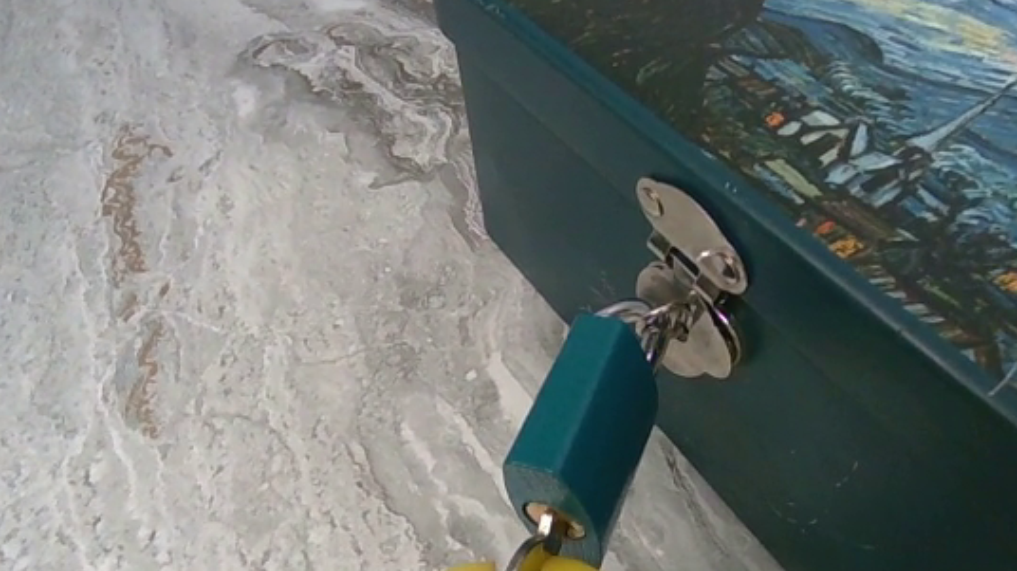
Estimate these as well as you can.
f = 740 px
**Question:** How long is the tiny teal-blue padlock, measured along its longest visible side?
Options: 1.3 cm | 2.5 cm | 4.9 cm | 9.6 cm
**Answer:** 2.5 cm

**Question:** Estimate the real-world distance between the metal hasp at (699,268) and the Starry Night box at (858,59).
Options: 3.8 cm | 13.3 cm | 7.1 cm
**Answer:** 3.8 cm

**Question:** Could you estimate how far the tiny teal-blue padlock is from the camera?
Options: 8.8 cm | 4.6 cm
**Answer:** 8.8 cm

